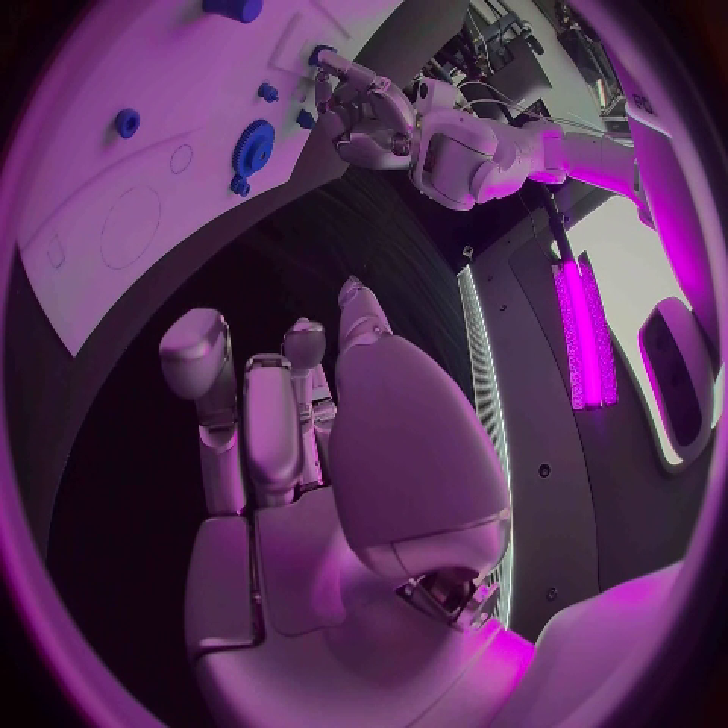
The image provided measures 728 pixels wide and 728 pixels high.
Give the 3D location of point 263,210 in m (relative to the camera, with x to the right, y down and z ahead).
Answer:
(-0.192, -0.250, 0.344)

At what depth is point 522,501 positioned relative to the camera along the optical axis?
2.882 feet

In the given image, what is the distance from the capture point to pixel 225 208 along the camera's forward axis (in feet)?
0.699

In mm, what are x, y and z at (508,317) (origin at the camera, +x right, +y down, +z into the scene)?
(1325, -326, 1497)

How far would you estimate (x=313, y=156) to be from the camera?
36.1 cm

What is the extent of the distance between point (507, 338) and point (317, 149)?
1.726m

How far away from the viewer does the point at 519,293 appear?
4.870 ft

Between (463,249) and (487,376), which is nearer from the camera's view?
(487,376)

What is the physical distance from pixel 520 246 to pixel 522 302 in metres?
0.691

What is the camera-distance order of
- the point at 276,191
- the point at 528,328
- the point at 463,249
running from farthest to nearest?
1. the point at 463,249
2. the point at 528,328
3. the point at 276,191

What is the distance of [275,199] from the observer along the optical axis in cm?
36.0

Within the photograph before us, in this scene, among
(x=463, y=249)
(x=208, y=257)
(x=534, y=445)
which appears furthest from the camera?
(x=463, y=249)

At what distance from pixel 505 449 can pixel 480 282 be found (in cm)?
149.5

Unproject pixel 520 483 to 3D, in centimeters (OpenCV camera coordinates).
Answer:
(99.3, 58.3, 93.3)

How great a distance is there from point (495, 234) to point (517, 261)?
56.2 cm

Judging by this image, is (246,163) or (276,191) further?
(276,191)

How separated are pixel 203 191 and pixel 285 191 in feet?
0.905

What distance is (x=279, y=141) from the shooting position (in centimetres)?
21.4

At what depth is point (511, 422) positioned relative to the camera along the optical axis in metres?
1.147

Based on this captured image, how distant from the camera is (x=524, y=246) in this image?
5.274ft

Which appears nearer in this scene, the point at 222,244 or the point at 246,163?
the point at 246,163

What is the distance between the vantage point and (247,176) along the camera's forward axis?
0.193 m

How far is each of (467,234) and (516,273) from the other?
2.491 ft
